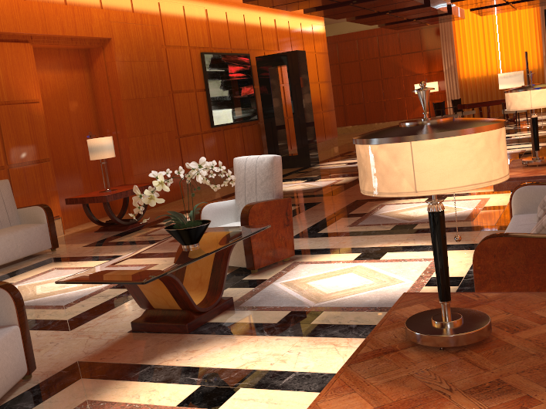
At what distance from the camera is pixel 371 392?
185 cm

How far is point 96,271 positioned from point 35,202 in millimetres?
5092

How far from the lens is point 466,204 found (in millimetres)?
7784

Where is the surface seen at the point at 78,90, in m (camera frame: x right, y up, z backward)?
(-2.98, 1.75, -10.54)

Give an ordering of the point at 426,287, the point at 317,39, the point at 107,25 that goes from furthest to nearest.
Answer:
the point at 317,39
the point at 107,25
the point at 426,287

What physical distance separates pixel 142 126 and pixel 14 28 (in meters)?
2.79

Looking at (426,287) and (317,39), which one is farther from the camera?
(317,39)

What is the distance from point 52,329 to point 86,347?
64 cm

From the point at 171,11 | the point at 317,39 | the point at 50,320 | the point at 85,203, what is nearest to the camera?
the point at 50,320

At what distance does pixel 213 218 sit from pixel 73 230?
4325 millimetres

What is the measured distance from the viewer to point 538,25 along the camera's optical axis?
22.8 m

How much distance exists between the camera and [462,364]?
194cm

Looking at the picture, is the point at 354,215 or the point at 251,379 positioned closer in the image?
the point at 251,379

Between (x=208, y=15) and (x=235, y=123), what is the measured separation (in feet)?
7.23

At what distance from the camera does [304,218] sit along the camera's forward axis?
8.31m

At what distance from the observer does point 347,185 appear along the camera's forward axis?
1084 centimetres

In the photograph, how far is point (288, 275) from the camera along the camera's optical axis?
569 centimetres

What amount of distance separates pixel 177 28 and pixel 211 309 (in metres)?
8.73

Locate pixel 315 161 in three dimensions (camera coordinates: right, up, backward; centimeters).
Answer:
(94, 94, -1501)

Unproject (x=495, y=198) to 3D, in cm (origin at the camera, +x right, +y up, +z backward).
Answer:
(260, 7, -794)

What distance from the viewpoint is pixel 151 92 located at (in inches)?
448

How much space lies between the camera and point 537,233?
3.50 meters

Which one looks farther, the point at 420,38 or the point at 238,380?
the point at 420,38
